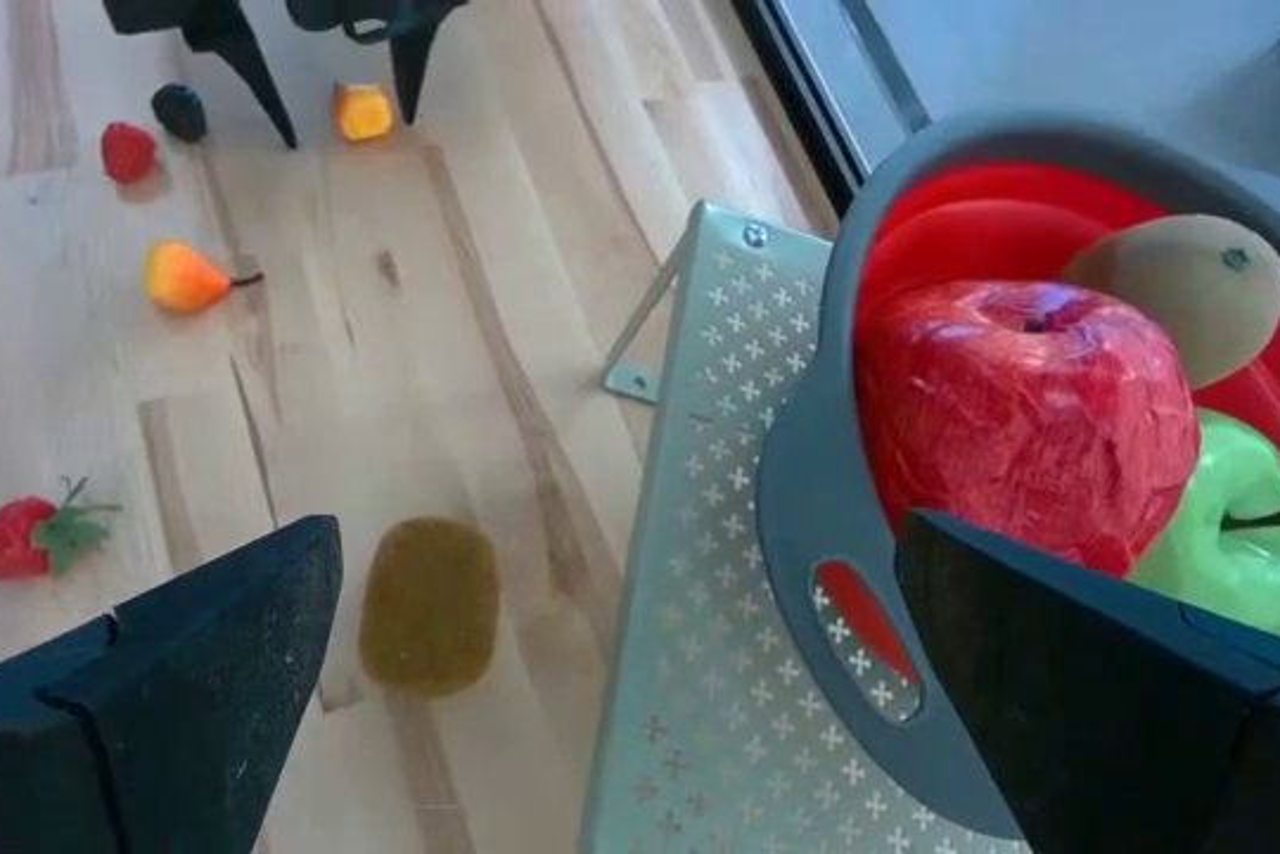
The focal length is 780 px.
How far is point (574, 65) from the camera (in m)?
0.47
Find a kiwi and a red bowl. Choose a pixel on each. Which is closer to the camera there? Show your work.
Kiwi: at (1184, 264), depth ≈ 20.3 cm
Red bowl: at (994, 221), depth ≈ 24.1 cm
Comparison: 20.3 < 24.1
Closer to the camera: kiwi
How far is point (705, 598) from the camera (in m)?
0.23
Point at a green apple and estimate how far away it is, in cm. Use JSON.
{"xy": [1231, 558], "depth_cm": 19.5}
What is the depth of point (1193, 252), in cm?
20.2
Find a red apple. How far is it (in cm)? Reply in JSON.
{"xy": [1022, 383], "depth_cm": 15.6}
